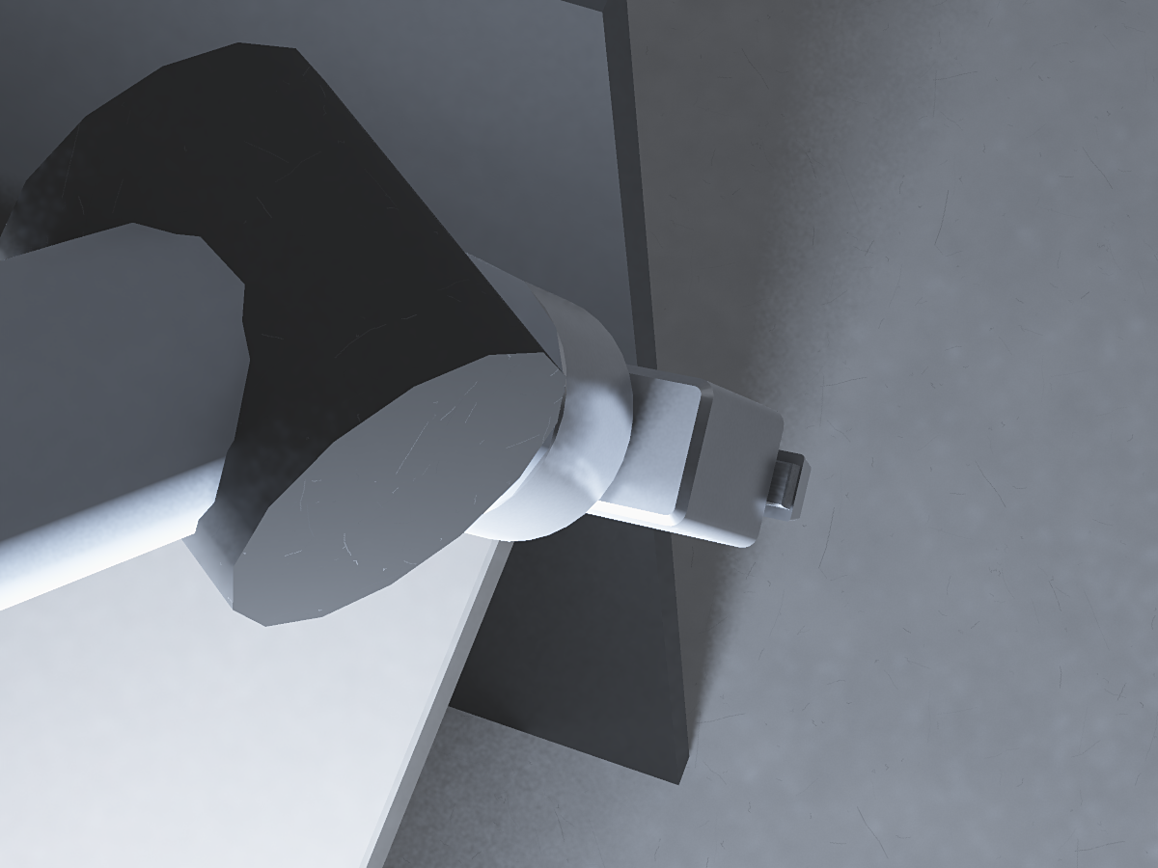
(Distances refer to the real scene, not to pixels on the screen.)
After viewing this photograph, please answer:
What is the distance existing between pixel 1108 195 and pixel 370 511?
4.552 feet

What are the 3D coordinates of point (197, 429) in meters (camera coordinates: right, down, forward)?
(-0.072, -0.001, 0.509)

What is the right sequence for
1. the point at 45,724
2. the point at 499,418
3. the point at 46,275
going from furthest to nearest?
the point at 45,724 > the point at 499,418 > the point at 46,275

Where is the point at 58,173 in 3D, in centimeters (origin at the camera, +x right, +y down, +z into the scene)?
(-10.4, -5.2, 53.9)

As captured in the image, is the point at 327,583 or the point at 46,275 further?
the point at 327,583

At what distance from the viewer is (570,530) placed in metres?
1.342

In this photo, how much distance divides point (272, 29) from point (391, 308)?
1.530ft

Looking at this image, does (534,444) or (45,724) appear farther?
(45,724)

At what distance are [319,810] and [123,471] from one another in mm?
495

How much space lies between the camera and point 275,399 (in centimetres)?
51.3

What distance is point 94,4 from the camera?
99.9 centimetres

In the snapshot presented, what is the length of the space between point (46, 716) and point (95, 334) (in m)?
0.525

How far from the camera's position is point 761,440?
672 mm

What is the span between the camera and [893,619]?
1747mm

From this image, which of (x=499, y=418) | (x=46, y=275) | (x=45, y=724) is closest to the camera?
(x=46, y=275)

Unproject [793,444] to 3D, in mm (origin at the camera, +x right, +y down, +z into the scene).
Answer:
(143, 7, 1800)

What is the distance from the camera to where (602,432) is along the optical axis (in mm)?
631

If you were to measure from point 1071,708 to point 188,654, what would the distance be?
33.60 inches

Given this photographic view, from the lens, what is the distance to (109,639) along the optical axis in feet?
3.303

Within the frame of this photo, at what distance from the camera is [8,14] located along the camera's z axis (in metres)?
1.035

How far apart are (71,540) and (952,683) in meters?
1.283

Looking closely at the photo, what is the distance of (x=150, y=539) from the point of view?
0.519 m

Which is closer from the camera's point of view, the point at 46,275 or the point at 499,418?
the point at 46,275
